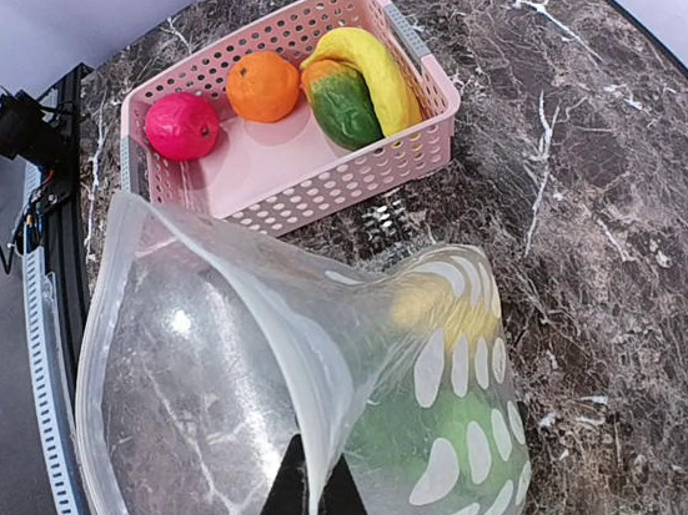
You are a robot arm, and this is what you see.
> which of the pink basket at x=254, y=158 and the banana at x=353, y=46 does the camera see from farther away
the pink basket
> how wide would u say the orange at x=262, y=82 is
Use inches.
2.8 inches
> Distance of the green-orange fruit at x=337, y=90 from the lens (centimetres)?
36.7 centimetres
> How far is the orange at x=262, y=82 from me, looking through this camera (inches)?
15.4 inches
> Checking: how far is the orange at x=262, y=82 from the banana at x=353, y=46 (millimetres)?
94 millimetres
